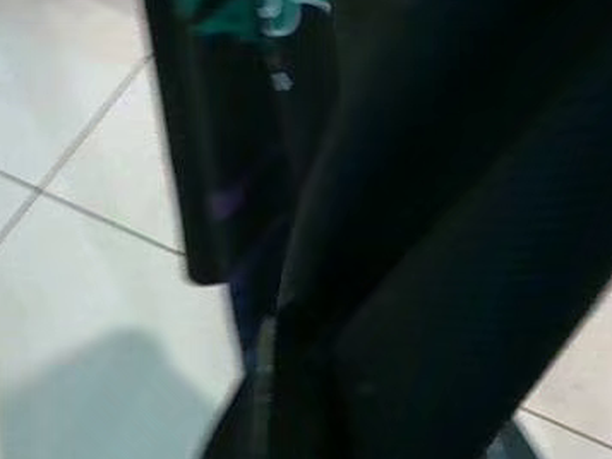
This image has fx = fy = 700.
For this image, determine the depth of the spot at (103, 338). 89.6 cm.
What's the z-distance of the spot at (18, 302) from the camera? 91.8 cm.
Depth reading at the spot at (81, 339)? 89.5 cm.
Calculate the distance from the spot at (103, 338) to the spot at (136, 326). 4.3 cm.
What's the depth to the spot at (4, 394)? 85.9 cm.
